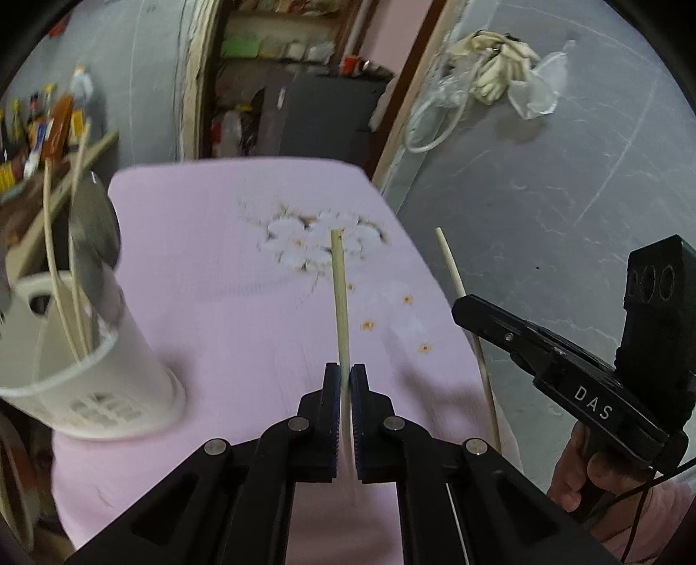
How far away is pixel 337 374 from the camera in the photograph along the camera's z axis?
114 mm

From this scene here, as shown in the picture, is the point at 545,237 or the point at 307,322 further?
the point at 545,237

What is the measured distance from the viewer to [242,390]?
20.9 cm

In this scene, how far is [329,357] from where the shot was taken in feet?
0.823

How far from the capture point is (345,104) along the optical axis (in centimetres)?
96.5

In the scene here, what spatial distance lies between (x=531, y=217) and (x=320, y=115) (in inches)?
37.23

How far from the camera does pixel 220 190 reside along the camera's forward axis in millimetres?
356

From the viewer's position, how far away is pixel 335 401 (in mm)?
94

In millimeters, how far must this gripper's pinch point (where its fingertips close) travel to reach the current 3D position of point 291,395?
109

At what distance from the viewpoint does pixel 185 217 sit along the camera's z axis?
12.02 inches

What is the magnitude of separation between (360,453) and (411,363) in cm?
21.3

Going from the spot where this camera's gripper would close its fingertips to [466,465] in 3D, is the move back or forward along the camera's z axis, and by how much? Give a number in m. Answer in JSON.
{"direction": "back", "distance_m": 0.070}

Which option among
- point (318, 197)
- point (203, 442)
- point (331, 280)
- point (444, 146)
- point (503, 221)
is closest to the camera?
point (203, 442)

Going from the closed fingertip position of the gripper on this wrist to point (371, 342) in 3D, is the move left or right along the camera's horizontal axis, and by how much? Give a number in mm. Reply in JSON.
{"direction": "right", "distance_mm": 28}

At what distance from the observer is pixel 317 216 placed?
0.382 metres

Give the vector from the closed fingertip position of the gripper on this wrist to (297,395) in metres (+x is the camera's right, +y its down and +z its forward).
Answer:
(-0.040, 0.045, 0.090)

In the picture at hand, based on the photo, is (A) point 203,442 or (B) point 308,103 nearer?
(A) point 203,442

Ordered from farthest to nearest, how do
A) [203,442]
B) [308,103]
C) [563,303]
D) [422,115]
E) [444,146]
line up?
1. [308,103]
2. [444,146]
3. [422,115]
4. [563,303]
5. [203,442]

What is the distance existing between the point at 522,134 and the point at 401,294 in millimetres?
654

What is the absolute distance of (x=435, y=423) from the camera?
237 millimetres

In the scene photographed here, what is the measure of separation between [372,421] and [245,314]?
0.668 feet

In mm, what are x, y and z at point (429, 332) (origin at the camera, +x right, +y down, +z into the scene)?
(100, 34, 303)

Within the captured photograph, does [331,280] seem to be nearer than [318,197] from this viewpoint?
Yes

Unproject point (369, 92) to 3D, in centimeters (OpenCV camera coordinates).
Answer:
(12.0, -96.7, 94.8)

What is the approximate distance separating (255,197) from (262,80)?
1.710 meters

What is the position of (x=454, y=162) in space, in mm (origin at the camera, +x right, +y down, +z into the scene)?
(378, -480, 767)

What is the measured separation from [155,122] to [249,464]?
0.859 m
